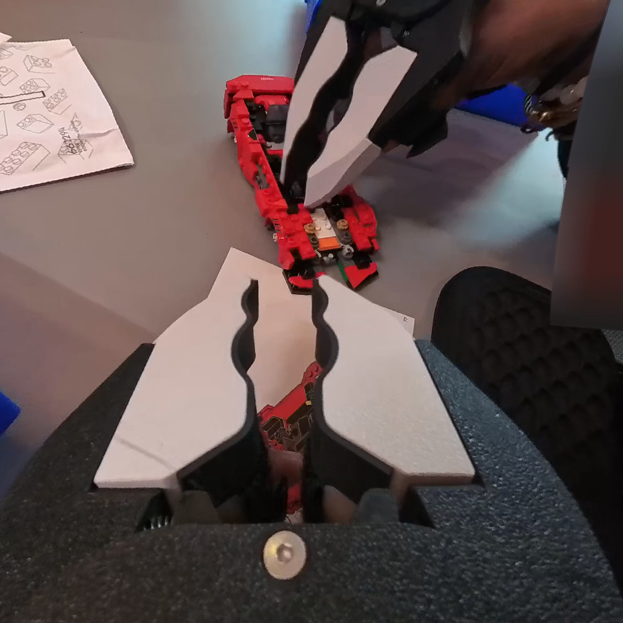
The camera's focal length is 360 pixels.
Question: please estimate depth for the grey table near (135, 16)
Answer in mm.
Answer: 298 mm from the camera.

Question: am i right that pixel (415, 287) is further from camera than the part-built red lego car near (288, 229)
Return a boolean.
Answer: True

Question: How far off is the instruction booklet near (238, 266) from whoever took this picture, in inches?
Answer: It's roughly 8.5 in from the lens.

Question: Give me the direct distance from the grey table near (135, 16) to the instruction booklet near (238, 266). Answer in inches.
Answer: Roughly 10.5 in in a straight line.

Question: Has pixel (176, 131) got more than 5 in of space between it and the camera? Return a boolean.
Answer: True

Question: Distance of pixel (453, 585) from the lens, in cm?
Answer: The depth is 4.9 cm.

